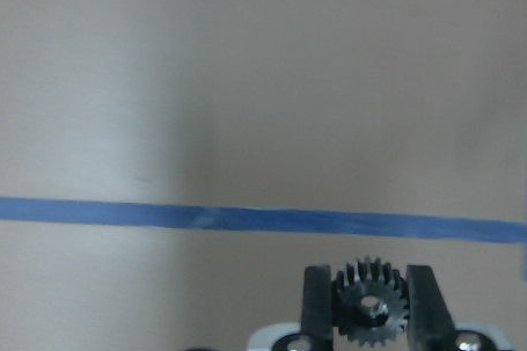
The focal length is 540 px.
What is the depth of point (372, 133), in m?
0.220
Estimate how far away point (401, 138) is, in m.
0.220
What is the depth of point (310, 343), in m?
0.114
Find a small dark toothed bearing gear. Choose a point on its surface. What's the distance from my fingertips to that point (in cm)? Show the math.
Where the fingertips would meet: pixel (367, 299), depth ≈ 16.0 cm
Small dark toothed bearing gear: pixel (371, 298), depth ≈ 14.2 cm
Ahead = object depth - fingertip depth = 14.2 - 16.0 = -1.8 cm
Right of the fingertips ≈ -0.1 cm
Down from the fingertips ≈ -0.7 cm
Straight-line distance = √(ahead² + right² + down²) = √((-1.8)² + (-0.1)² + (-0.7)²) = 1.9 cm
